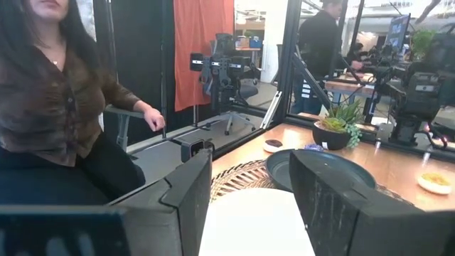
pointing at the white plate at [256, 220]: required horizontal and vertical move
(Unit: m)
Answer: right by 0.033 metres, down by 0.193 metres
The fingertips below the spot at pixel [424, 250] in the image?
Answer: no
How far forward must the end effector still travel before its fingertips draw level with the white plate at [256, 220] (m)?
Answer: roughly 0.174 metres
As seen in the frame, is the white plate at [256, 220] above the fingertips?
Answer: no
